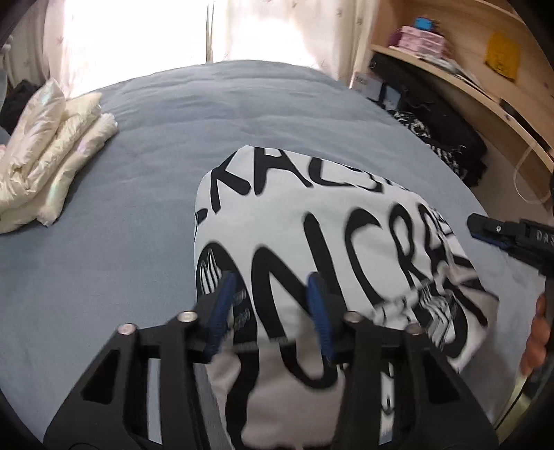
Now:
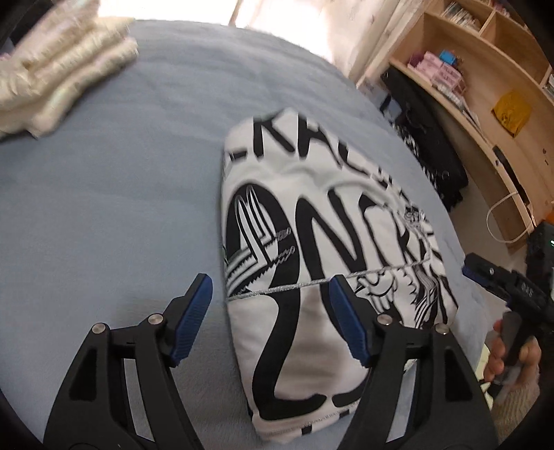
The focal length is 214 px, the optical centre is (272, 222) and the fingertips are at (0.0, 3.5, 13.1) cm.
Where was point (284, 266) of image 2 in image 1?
[241, 331]
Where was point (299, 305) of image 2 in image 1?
[258, 364]
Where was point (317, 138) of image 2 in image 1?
[277, 166]
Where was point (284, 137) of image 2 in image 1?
[239, 180]
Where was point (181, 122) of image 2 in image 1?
[162, 186]
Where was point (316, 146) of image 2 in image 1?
[276, 176]
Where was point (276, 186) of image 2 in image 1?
[232, 241]
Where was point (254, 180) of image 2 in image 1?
[213, 239]
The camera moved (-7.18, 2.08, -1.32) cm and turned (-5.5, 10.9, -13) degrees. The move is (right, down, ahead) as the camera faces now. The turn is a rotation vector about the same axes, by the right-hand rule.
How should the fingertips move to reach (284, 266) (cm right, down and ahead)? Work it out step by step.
Match in image 1: (241, 331)
Lens distortion: noticeable, but triangulation still works here
With the camera's turn undone = (241, 331) rotated by (5.5, -10.9, 13) degrees = (178, 297)
Disparity in x = 178 − 284 = -106 px
Pixels from centre = 178 − 272 = -94 px
Depth = (focal length × move right − pixels from centre × move ahead) ÷ disparity = (214 × (-7.18) − (-94) × (-1.32)) ÷ (-106) = (-1536.52 − 124.08) ÷ (-106) = -1660.6 ÷ (-106) = 15.7 cm
Right of the camera = (x − centre x) × depth ÷ focal length = (284 − 272) × 15.7 ÷ 214 = 0.9 cm
Down from the camera = (y − centre y) × depth ÷ focal length = (266 − 222) × 15.7 ÷ 214 = 3.2 cm
Offset = (right, down, depth) − fingertips = (0.9, 3.2, 15.7) − (0.0, 3.5, 13.1) = (0.9, -0.3, 2.6) cm
Would the fingertips close on that exact spot? no
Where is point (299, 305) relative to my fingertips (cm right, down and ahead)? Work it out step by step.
Match in image 1: (258, 364)
Lens distortion: too large to triangulate
Depth by eye ≈ 14.9 cm
Right of the camera ≈ 2.0 cm
Down from the camera ≈ 6.1 cm
Offset = (right, down, depth) − fingertips = (2.0, 6.1, 14.9) − (0.0, 3.5, 13.1) = (2.0, 2.6, 1.8) cm
Would the fingertips close on that exact spot? no
